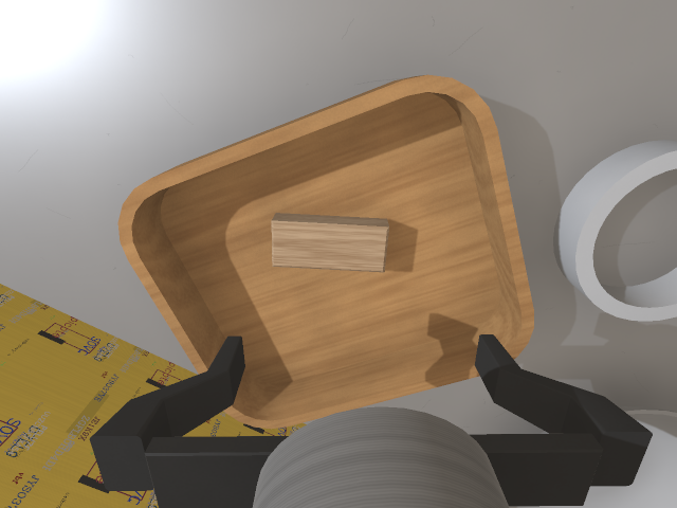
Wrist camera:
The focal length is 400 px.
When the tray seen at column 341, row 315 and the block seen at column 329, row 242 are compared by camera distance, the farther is the tray.
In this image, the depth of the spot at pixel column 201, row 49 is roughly 19.1 centimeters.
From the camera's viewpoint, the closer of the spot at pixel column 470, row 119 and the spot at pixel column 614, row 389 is the spot at pixel column 470, row 119.
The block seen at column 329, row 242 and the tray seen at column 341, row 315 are 5.7 centimeters apart.
